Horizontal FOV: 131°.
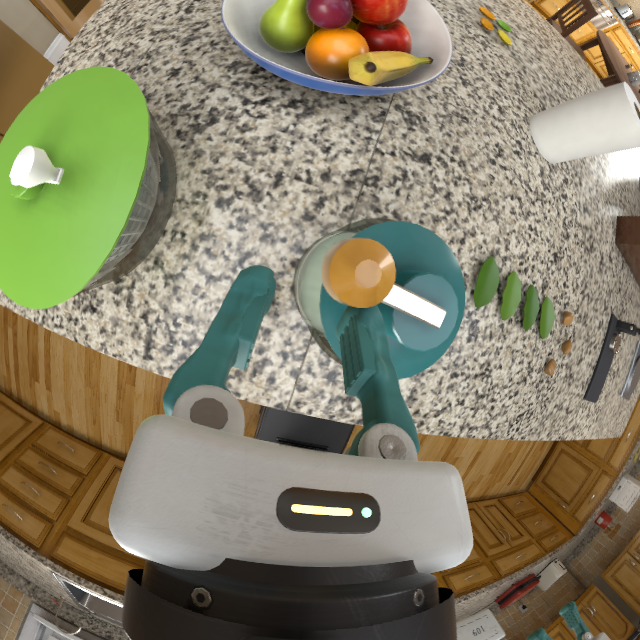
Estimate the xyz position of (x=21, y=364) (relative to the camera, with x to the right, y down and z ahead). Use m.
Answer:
(-1.901, 0.283, 1.029)

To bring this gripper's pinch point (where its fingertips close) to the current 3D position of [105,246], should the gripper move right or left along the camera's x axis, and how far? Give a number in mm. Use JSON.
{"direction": "left", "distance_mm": 165}

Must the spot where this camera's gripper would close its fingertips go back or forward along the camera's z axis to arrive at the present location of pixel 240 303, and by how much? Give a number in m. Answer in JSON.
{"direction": "back", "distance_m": 0.028}

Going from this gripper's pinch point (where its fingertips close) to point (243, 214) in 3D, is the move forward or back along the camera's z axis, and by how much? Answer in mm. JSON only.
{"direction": "forward", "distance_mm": 184}

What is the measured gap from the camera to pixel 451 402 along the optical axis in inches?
16.29

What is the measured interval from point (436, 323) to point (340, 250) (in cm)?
8.3

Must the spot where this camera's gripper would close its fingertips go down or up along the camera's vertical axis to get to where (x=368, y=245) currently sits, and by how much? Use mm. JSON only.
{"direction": "up", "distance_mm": 20}

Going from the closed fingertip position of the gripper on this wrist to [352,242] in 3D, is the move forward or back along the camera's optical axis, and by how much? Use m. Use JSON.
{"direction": "back", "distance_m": 0.025}

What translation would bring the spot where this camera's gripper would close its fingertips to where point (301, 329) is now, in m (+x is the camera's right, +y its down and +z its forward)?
(-0.018, 0.019, 0.224)

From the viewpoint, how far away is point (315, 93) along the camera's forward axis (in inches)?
11.19

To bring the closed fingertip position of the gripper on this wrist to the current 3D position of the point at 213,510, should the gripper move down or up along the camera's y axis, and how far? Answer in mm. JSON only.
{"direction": "down", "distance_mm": 36}

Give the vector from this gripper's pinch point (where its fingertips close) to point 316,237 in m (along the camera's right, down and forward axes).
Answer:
(0.001, -0.092, 0.204)

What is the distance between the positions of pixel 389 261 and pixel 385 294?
1.3 cm

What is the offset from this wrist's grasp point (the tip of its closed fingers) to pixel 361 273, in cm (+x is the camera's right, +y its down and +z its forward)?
(2.0, -0.9, -2.7)

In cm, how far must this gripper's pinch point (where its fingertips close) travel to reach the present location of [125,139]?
20.6

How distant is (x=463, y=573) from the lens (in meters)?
0.997

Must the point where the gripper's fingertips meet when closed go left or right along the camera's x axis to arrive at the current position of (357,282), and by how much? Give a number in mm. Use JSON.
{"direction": "right", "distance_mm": 18}

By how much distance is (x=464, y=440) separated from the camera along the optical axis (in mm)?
1644

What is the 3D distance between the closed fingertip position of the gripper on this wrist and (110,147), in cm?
21.0
